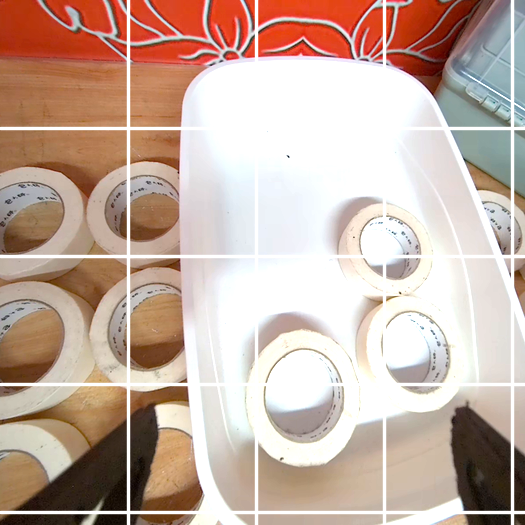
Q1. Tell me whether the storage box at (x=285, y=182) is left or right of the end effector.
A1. left

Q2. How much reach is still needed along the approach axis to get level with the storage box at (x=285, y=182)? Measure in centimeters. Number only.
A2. 34.6

